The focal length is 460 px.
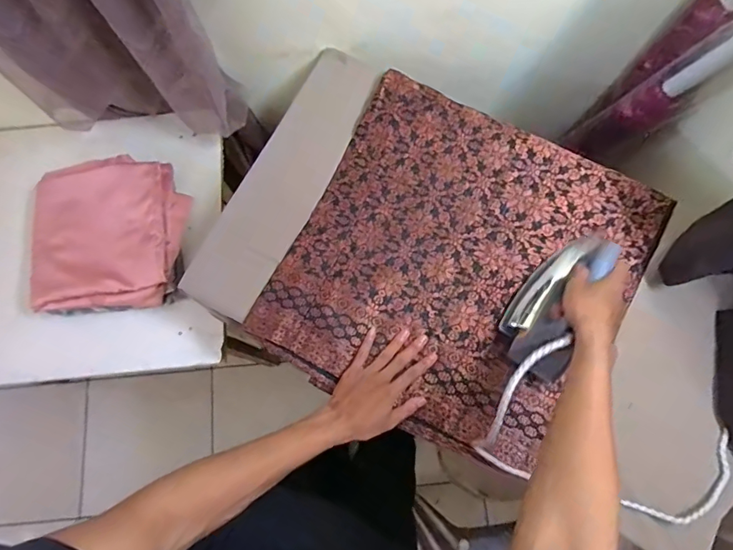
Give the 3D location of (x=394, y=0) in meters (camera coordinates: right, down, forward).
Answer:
(0.041, -0.408, 0.689)

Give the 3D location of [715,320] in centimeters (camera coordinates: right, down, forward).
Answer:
(47.3, 6.2, 64.2)

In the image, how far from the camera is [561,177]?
0.711m

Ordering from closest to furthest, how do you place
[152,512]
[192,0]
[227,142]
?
[152,512]
[192,0]
[227,142]

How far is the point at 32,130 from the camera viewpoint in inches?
34.05

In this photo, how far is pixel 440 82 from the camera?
2.604 ft

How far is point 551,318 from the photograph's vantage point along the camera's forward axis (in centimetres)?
57.9

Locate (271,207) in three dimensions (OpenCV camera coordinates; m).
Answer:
(-0.140, -0.100, 0.677)

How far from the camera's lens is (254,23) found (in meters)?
0.685

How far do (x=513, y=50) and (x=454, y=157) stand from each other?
21.0cm

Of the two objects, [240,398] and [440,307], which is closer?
[440,307]

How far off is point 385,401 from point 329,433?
98mm

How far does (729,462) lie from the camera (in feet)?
1.965

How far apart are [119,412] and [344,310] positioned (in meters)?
1.102

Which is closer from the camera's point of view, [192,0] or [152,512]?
[152,512]

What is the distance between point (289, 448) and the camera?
49.0cm

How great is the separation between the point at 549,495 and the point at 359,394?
0.870 ft

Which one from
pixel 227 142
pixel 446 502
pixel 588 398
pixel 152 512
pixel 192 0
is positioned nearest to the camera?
pixel 152 512

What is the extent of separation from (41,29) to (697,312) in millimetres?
988

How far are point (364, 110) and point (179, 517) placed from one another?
603 mm

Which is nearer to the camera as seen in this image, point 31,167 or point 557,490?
point 557,490

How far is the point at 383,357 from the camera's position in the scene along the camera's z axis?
635 millimetres

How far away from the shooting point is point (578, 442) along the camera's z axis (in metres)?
0.402
